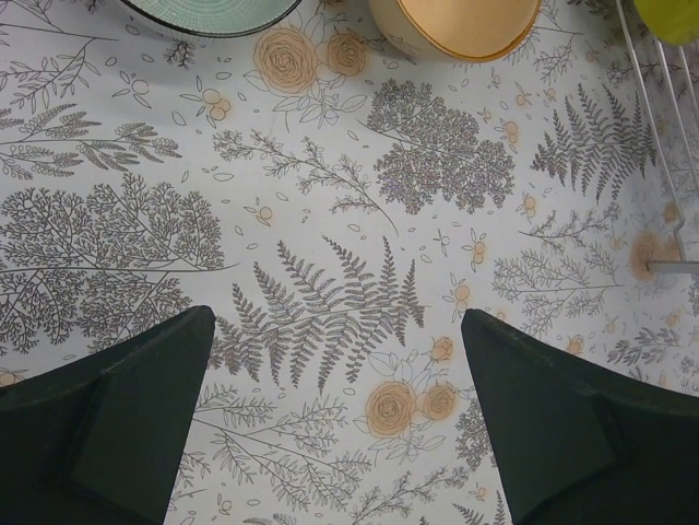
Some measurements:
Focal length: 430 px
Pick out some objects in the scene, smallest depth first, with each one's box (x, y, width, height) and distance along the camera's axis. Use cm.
- orange bowl: [369, 0, 172, 62], 27.1 cm
- white wire rack: [616, 0, 83, 273], 41.3 cm

